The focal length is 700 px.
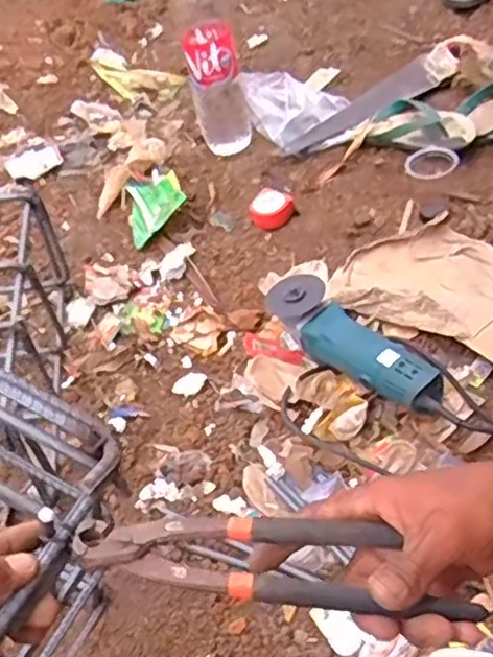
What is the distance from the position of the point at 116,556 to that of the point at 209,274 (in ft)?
2.283

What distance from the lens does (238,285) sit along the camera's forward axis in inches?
40.55

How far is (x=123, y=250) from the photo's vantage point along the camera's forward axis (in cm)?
111.7

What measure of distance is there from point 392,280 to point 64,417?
1.982 ft

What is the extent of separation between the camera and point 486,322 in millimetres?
836

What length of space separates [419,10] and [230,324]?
922mm

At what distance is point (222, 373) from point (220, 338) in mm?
57

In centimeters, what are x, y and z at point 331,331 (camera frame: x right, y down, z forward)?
(10.3, 0.6, 84.3)

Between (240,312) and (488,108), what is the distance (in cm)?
57.5

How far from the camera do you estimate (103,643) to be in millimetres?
671

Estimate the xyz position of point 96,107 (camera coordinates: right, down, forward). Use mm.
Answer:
(-276, -404, 1393)

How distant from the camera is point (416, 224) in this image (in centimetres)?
105.0

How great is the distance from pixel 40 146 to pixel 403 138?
63.5 cm

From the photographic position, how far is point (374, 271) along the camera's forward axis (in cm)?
96.2

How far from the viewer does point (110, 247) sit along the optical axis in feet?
3.693

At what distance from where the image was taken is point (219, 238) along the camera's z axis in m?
1.102

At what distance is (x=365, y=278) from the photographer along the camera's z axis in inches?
37.82

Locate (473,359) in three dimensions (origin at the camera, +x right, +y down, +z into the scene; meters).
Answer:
(0.271, 0.038, 0.822)
